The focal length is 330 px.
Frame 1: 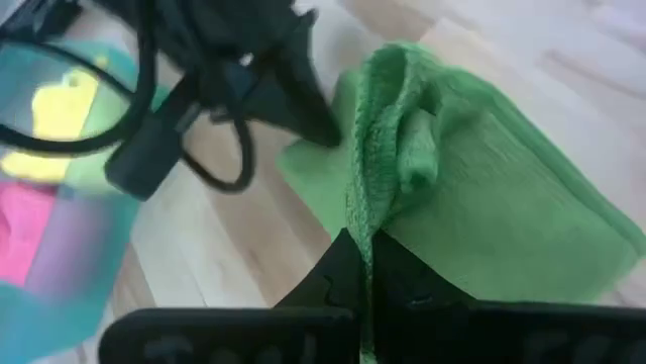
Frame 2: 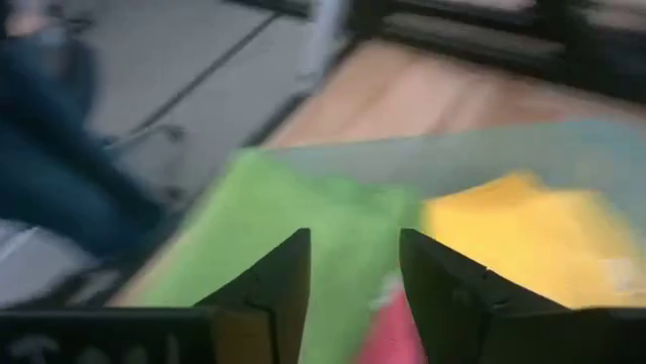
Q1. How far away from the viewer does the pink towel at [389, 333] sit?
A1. Roughly 19.9 cm from the viewpoint.

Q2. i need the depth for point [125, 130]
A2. Roughly 168.6 cm.

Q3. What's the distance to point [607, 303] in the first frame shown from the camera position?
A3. About 15.0 cm.

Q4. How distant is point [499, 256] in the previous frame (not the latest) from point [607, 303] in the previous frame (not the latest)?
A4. Estimated: 5.0 cm.

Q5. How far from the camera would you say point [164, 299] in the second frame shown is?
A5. Its depth is about 25.8 cm.

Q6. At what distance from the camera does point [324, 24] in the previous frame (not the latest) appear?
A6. It's 24.9 cm away.

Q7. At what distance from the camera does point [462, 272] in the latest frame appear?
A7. The camera is 7.2 cm from point [462, 272] in the latest frame.

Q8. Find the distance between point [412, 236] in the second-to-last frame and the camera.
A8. 17.5 cm from the camera.

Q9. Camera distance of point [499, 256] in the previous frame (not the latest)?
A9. Maybe 16.0 cm.

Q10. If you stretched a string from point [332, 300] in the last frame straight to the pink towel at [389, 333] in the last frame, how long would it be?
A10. Close to 4.2 cm.

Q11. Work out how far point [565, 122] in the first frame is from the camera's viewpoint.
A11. About 17.1 cm.

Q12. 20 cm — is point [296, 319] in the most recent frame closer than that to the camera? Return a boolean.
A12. True

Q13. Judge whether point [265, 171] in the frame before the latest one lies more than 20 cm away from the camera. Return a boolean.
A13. True

